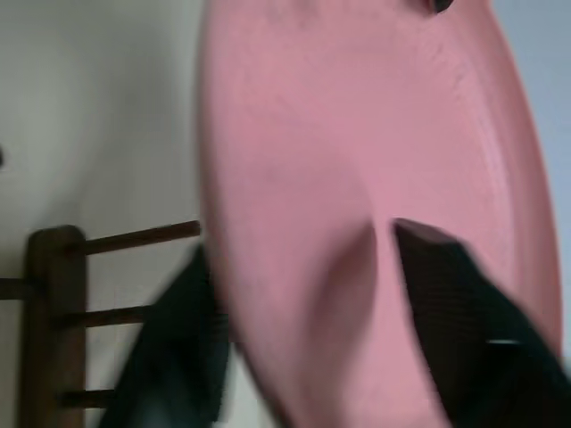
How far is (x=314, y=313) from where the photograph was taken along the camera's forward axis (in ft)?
0.290

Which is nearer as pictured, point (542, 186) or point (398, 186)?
point (398, 186)

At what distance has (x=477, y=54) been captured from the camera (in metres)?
0.170

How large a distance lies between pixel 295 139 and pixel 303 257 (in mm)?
33

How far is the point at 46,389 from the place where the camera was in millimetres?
167

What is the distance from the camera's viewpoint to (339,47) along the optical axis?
0.380ft

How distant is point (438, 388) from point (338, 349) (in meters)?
0.025

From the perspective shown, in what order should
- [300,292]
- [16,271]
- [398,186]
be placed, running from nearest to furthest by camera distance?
1. [300,292]
2. [398,186]
3. [16,271]

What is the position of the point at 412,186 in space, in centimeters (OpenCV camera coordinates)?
(5.1, -1.0, 13.6)

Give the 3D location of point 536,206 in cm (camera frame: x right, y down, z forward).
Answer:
(13.7, -0.4, 18.8)

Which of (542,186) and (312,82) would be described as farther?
(542,186)

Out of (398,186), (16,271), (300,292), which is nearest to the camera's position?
(300,292)

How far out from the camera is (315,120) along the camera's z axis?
0.105 m

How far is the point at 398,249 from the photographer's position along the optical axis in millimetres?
95

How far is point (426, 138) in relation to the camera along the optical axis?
151mm

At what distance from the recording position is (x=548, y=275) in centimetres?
18.2

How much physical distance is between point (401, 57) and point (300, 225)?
9.3 cm

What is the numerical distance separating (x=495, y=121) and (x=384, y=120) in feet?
0.309

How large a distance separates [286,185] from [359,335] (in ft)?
0.153

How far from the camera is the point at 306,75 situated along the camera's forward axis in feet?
0.342

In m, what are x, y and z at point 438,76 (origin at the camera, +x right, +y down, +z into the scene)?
(0.072, -0.063, 0.160)

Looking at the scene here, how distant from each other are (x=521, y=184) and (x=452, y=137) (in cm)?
5.6
